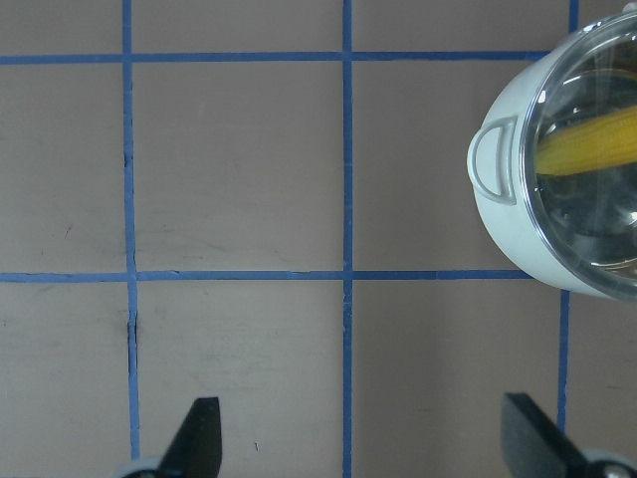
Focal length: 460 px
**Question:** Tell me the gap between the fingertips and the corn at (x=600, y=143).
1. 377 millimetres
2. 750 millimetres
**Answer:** 1

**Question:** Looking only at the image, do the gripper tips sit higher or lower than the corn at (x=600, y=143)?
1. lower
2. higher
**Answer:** 1

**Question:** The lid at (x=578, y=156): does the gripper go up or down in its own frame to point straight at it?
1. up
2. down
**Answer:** 1

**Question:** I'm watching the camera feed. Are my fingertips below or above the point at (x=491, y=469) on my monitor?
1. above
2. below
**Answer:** 1

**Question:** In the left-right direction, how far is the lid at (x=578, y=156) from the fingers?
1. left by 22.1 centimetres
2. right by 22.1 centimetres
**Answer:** 2

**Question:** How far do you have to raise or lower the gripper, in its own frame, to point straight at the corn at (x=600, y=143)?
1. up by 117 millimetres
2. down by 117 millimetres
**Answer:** 1

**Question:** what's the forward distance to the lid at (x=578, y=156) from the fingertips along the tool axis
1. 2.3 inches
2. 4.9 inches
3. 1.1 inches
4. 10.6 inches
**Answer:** 4

